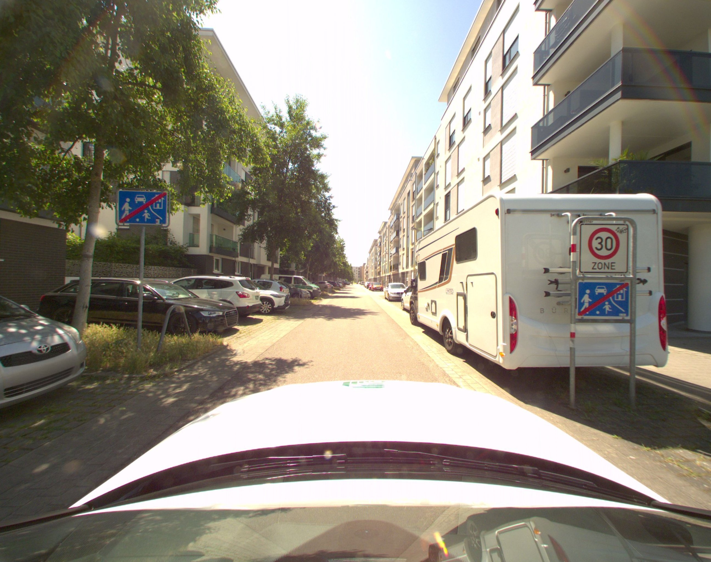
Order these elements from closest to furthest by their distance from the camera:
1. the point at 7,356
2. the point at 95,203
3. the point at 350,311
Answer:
1. the point at 7,356
2. the point at 95,203
3. the point at 350,311

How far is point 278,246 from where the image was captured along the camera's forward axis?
59.1 feet

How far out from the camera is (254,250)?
2818 centimetres

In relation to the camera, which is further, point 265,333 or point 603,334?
point 265,333

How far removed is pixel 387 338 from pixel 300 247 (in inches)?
514

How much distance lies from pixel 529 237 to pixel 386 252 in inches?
2434

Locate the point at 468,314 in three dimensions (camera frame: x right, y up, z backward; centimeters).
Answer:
(186, -60, -460)

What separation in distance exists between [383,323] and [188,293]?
6413 mm

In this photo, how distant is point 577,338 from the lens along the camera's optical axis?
3578 millimetres

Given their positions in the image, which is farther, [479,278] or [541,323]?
[479,278]

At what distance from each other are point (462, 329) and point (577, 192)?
2.64 meters

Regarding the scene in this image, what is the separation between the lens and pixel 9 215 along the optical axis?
8197mm

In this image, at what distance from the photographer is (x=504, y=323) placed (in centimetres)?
361

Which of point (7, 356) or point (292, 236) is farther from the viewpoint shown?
point (292, 236)

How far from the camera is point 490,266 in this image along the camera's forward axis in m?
3.88

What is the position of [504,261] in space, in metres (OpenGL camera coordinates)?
(2.00, 0.24, -3.69)

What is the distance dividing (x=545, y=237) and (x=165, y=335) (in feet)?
25.2

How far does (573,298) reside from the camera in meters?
3.21

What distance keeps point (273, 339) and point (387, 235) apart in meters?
57.4

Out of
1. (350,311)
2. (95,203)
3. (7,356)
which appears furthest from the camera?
(350,311)

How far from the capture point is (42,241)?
9.07m

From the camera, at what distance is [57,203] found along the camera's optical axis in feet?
21.5

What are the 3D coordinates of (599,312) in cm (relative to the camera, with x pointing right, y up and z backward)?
(289, -40, -321)
